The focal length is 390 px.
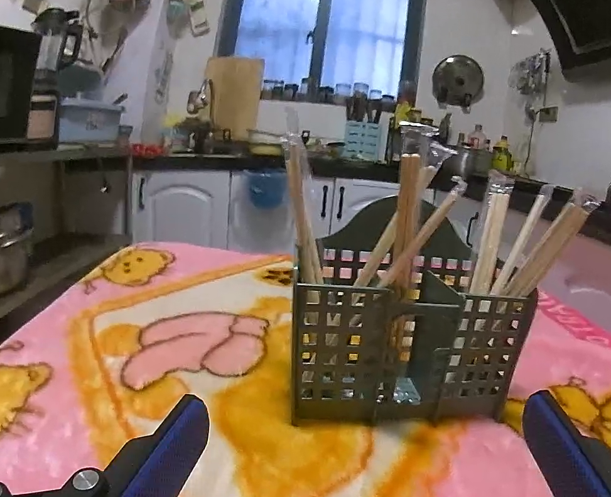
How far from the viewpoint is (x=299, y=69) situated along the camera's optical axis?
6.675ft

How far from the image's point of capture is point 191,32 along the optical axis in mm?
1858

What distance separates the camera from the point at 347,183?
1497 millimetres

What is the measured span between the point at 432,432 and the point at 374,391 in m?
0.056

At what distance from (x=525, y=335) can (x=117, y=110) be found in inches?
60.93

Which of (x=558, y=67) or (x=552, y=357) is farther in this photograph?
(x=558, y=67)

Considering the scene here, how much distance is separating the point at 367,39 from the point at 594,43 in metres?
1.299

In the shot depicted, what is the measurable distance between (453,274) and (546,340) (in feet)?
0.742

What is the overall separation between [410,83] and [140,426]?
2.106m

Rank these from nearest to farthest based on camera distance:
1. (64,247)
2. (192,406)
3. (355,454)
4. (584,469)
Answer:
(584,469)
(192,406)
(355,454)
(64,247)

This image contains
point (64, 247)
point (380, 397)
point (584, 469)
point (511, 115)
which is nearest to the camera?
point (584, 469)

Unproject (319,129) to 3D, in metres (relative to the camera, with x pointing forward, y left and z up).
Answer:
(1.971, -0.060, 0.624)

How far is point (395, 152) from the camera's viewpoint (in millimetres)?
1927

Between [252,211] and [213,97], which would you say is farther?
[213,97]

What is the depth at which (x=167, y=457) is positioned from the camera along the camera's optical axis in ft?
0.268

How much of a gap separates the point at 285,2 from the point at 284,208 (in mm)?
1387

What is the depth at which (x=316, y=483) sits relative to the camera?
20.1 centimetres

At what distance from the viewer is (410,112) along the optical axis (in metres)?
1.868

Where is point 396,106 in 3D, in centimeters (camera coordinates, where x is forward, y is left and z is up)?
(193.3, -46.0, 76.7)

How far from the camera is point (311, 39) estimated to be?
200.7 centimetres

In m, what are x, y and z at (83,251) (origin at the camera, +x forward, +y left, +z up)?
(1.234, 0.803, 0.014)

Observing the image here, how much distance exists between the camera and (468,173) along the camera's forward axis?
1.485 meters
